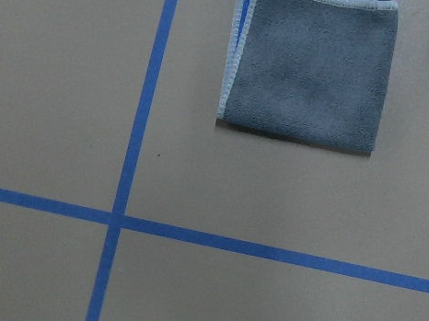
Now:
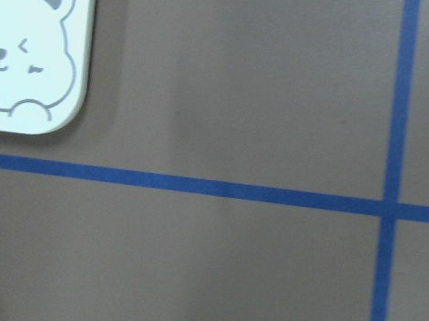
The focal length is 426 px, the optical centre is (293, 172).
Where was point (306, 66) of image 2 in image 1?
[65, 98]
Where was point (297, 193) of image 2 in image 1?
[44, 199]
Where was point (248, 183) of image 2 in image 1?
[5, 187]
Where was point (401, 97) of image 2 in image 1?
[136, 132]
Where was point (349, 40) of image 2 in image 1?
[102, 82]
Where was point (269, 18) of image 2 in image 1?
[41, 57]
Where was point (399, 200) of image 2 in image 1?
[124, 213]
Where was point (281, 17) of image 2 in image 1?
[51, 57]
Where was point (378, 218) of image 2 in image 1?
[107, 226]
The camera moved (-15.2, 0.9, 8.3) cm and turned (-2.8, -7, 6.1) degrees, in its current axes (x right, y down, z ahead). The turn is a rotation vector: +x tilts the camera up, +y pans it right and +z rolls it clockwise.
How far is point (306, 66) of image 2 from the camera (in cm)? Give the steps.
In image 1: (65, 98)
Lens distortion: small
Corrected for the turn = (65, 98) rotated by (2.8, 7, -6.1) degrees = (119, 102)
Shift in x = 119 - 306 = -187 px
Pixels from centre = 119 - 293 = -174 px
Depth = (focal length * move right - pixels from centre * move ahead) / shift = (426 * (-15.2) - (-174) * 8.3) / (-187) = (-6475.2 - (-1444.2)) / (-187) = -5031 / (-187) = 26.9 cm
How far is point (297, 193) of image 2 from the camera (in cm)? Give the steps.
In image 1: (44, 199)
Lens distortion: small
Corrected for the turn = (44, 199) rotated by (2.8, 7, -6.1) degrees = (113, 199)
Shift in x = 113 - 297 = -184 px
Pixels from centre = 113 - 293 = -180 px
Depth = (focal length * move right - pixels from centre * move ahead) / shift = (426 * (-15.2) - (-180) * 8.3) / (-184) = (-6475.2 - (-1494)) / (-184) = -4981.2 / (-184) = 27.1 cm
